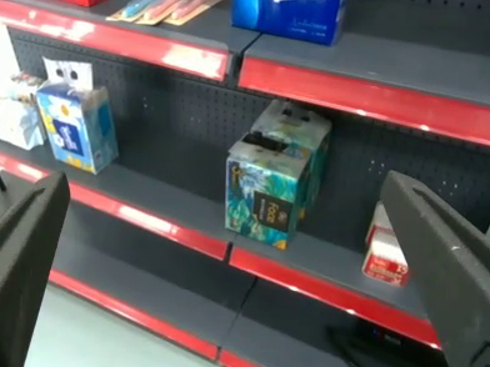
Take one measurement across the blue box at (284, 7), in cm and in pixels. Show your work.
Real span ~ 15.3 cm
Endpoints: (233, 7), (343, 7)
Span in pixels = 343 - 233 = 110 px
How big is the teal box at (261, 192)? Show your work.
Real span ~ 19.1 cm
Endpoints: (250, 236), (275, 142)
Span in pixels = sqrt((275 - 250)**2 + (236 - 142)**2) = 97 px
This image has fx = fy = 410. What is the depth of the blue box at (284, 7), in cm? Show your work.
Distance = focal length * real span / span in pixels = 410 * 15.3 / 110 = 57.0 cm
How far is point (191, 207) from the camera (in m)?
0.877
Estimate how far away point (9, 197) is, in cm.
152.4
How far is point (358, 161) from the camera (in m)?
0.849
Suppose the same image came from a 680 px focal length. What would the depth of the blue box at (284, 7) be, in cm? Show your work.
Distance = focal length * real span / span in pixels = 680 * 15.3 / 110 = 94.6 cm
